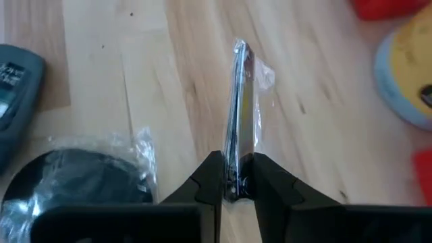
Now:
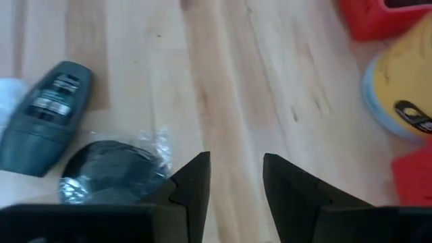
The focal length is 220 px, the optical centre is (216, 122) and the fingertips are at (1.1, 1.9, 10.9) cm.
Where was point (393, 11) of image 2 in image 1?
out of view
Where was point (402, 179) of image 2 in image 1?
[425, 177]
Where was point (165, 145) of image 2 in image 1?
[147, 151]
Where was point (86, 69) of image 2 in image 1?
[35, 56]
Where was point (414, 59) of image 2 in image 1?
out of view
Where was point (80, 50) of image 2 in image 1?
[27, 32]
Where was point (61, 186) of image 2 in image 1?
[5, 211]
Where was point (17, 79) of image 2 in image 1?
out of view
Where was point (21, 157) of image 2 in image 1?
out of view
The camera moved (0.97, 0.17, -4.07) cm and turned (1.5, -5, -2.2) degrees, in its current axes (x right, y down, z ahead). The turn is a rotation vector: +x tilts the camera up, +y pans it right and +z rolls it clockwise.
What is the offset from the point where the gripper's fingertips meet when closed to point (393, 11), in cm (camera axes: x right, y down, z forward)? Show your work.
Match in image 1: out of view, so can't triangulate
Estimated depth: about 18.6 cm
Right of the camera: about 15.2 cm
Down from the camera: about -9.6 cm
From the fingertips = (right, down, depth) - fingertips = (15.2, -9.6, 18.6) - (1.1, 1.9, 10.9) = (14.1, -11.5, 7.7) cm
Is that point where the fingertips would close? no
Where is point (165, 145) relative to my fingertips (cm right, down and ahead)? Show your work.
Match in image 1: (147, 151)
Lens distortion: small
Without the rotation = (147, 151) rotated by (-1.5, 5, 2.2) degrees = (166, 154)
Parallax in y = 154 - 145 = 9 px, too small to triangulate
Estimated depth: about 20.9 cm
Right of the camera = (x - centre x) * depth / focal length = (165 - 216) * 20.9 / 220 = -4.8 cm
Down from the camera = (y - centre y) * depth / focal length = (145 - 122) * 20.9 / 220 = 2.2 cm
From the fingertips = (right, down, depth) - fingertips = (-4.8, 2.2, 20.9) - (1.1, 1.9, 10.9) = (-5.9, 0.3, 10.0) cm
Is that point where the fingertips would close? no
